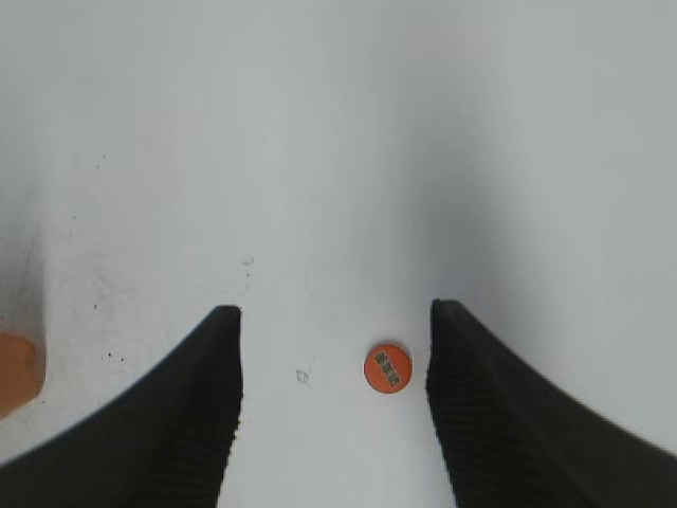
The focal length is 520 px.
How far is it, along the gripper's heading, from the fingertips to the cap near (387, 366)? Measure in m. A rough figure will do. 0.15
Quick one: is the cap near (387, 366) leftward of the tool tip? no
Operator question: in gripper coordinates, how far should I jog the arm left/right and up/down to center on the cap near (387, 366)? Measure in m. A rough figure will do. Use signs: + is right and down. [0.03, 0.13]
